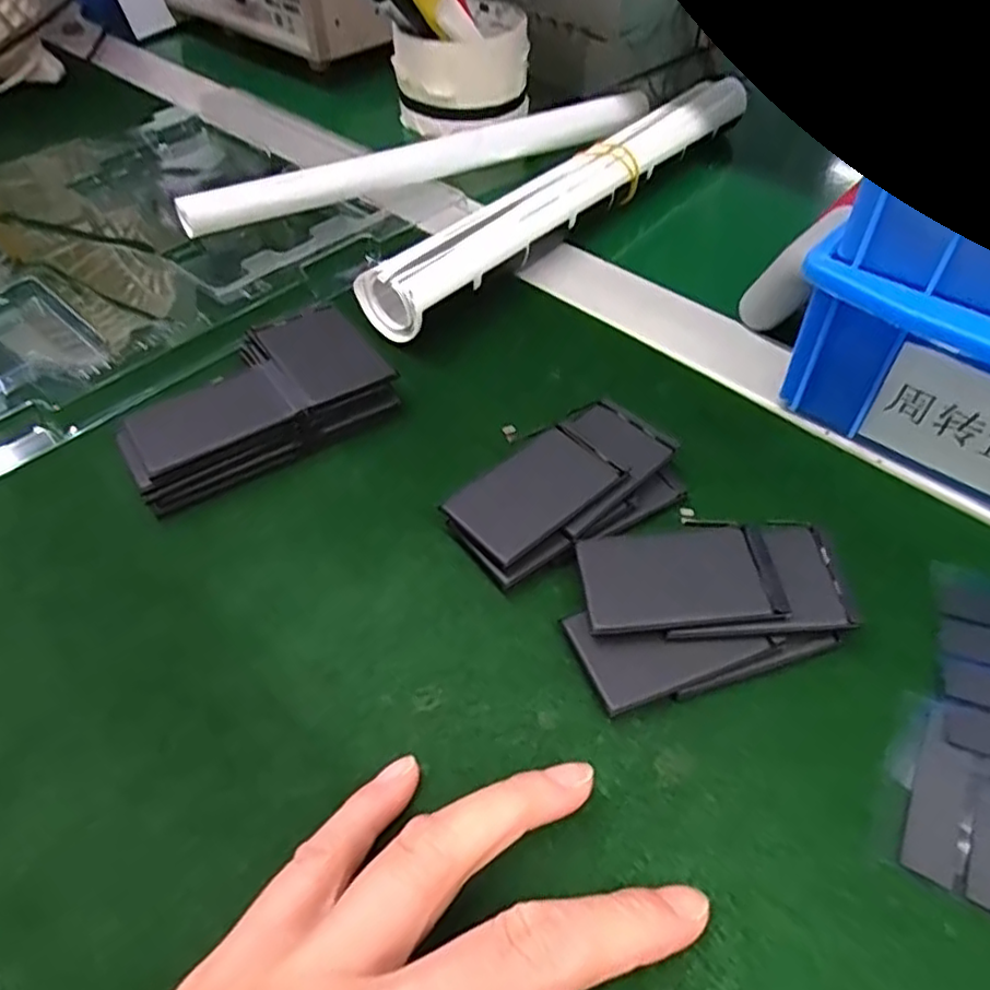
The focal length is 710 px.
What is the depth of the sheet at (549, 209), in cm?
37.0
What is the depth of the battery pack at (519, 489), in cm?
24.1
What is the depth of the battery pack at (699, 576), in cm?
21.8
